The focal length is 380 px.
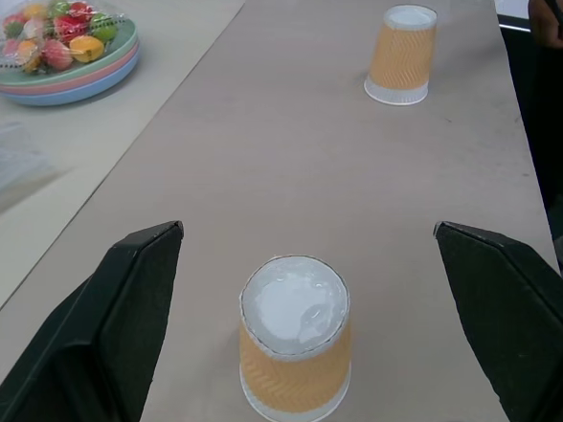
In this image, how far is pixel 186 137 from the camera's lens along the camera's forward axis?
0.395m

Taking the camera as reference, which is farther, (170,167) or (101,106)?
(101,106)

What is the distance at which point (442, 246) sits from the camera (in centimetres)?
9.8

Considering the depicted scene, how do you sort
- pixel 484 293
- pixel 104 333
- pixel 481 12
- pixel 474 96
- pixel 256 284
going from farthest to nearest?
pixel 481 12, pixel 474 96, pixel 256 284, pixel 484 293, pixel 104 333

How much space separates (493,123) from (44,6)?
0.544 m

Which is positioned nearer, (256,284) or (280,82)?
(256,284)

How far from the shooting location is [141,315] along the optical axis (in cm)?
7.3

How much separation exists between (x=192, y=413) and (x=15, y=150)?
344 millimetres

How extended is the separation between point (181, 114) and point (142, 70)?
0.408 ft

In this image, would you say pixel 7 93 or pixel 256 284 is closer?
pixel 256 284

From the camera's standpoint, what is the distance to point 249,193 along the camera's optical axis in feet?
1.098

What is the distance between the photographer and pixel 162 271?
8.6cm

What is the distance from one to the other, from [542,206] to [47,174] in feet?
1.475

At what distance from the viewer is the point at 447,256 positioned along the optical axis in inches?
3.77

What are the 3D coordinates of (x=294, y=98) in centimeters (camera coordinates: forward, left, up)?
(43.3, -1.5, 13.0)

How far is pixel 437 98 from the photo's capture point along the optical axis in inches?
16.57

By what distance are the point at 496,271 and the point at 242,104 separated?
0.387m

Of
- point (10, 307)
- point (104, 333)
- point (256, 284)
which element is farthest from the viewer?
point (10, 307)

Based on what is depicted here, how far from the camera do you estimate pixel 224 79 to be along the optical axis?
1.536ft

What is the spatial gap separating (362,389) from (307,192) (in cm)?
16.7

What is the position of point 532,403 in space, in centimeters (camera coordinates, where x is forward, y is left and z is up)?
(6.7, -4.5, -3.4)

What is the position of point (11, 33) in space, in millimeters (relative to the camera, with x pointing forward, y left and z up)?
(457, 336, 221)

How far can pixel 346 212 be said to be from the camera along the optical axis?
12.32 inches
